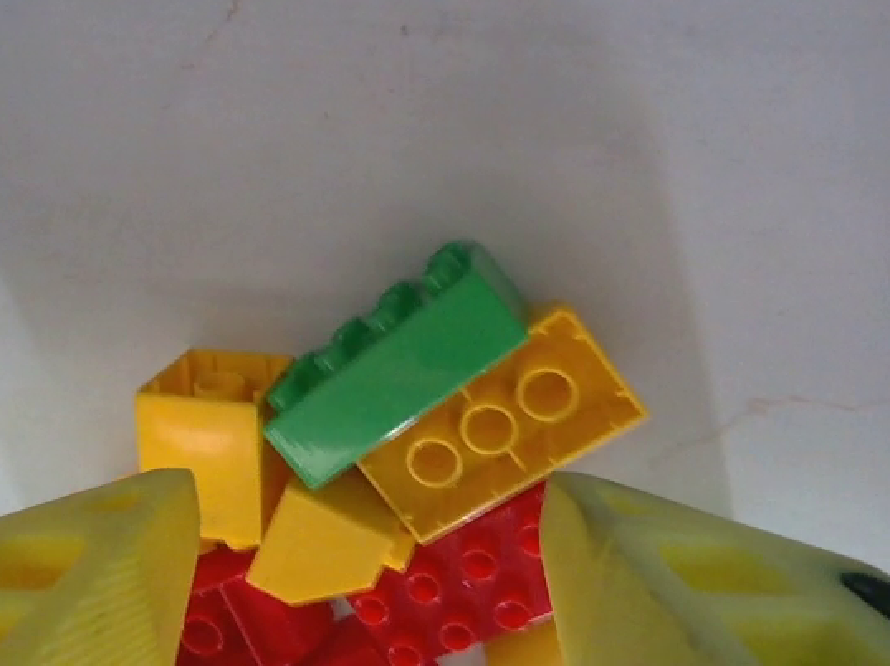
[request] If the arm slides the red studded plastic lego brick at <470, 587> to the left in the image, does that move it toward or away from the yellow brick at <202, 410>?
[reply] toward
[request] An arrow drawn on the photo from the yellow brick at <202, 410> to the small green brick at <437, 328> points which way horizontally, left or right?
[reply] right
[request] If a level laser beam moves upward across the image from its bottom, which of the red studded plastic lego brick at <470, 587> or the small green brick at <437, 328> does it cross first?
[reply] the red studded plastic lego brick
